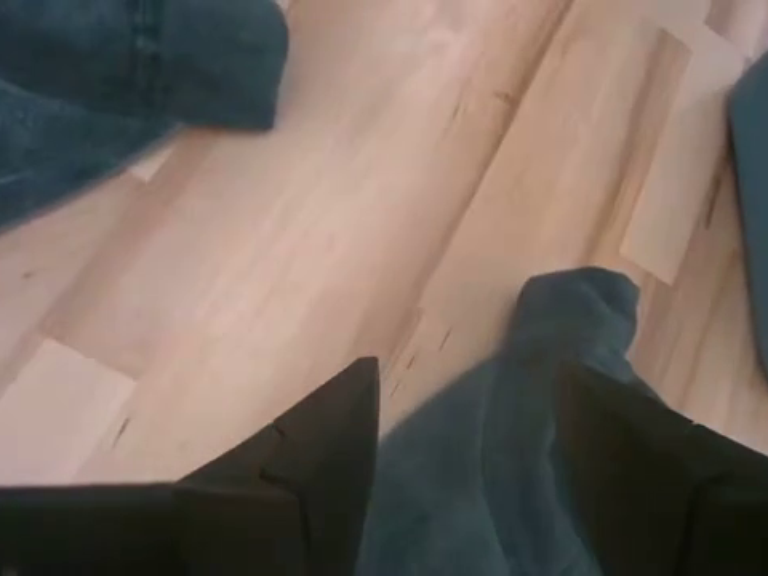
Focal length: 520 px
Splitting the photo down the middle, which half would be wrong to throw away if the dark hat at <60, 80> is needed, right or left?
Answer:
left
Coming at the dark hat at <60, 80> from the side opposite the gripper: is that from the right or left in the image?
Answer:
left
